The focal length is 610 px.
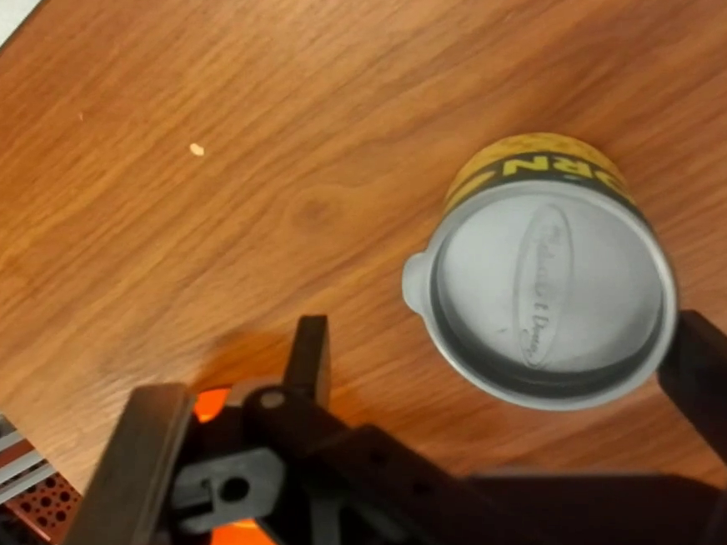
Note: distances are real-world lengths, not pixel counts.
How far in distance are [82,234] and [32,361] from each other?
80 mm

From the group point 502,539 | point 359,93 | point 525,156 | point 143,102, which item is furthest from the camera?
point 143,102

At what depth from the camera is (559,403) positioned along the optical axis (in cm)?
15.9

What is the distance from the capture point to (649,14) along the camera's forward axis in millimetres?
176

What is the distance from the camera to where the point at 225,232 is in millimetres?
242

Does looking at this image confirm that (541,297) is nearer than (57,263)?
Yes

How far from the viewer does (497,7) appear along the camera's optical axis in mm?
186

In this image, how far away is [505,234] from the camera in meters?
0.151

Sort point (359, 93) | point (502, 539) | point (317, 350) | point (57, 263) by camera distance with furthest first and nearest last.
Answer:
point (57, 263) → point (359, 93) → point (317, 350) → point (502, 539)

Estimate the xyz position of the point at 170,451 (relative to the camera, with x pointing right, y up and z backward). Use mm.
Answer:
(-31, -29, -100)

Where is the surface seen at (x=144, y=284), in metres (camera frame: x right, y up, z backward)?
(-0.092, -0.005, -0.262)

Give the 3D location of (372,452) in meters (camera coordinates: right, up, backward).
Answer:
(0.001, -0.027, -0.093)

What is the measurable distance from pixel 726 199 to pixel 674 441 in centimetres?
9.6

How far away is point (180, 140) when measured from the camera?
23.1 centimetres

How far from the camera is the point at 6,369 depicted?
304mm

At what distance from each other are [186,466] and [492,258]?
0.089 metres

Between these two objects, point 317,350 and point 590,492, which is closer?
point 590,492

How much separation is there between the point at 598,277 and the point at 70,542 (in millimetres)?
121

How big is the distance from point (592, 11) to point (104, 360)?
245mm

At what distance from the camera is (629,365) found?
0.152 meters

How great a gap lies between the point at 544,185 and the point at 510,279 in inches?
1.05

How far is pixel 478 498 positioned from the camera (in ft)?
0.266

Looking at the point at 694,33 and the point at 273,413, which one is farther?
the point at 694,33
